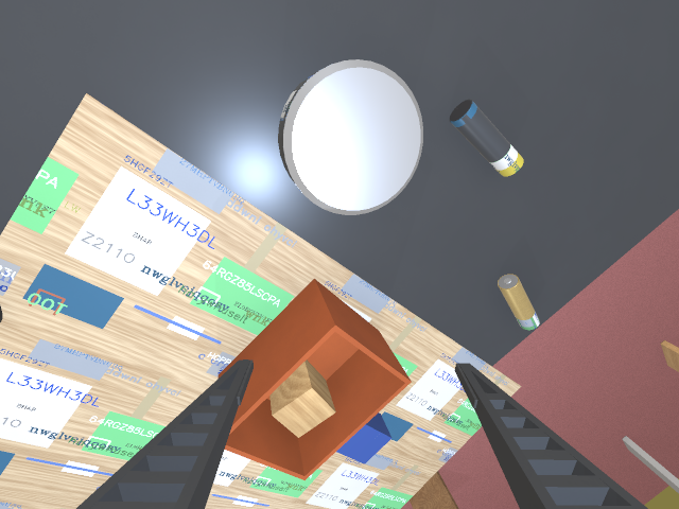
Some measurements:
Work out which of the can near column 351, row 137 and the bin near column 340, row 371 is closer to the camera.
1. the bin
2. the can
2.
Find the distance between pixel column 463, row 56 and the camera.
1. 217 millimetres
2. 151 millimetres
1.
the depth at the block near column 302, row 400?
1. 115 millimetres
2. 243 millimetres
2.
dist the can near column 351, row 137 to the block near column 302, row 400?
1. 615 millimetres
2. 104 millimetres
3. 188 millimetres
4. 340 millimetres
3.
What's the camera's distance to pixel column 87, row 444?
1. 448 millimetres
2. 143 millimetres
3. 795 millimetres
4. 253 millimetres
4.
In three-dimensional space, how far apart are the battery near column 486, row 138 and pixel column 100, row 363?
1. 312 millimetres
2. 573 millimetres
1.
